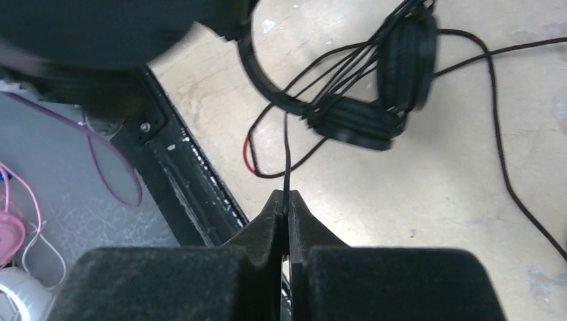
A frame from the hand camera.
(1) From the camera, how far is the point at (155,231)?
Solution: Relative to the camera, the point at (155,231) sits at a depth of 457 millimetres.
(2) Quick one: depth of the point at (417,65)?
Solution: Looking through the camera, the point at (417,65) is about 200 millimetres away.
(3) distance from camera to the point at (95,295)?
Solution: From the viewpoint of this photo, the point at (95,295) is 30 millimetres away.
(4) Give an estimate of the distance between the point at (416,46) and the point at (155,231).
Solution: In the real scene, the point at (416,46) and the point at (155,231) are separated by 437 millimetres, point to point.
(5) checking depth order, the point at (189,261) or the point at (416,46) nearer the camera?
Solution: Between the point at (189,261) and the point at (416,46), the one closer to the camera is the point at (189,261).
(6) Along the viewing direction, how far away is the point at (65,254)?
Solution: In camera coordinates, the point at (65,254) has a depth of 535 millimetres.
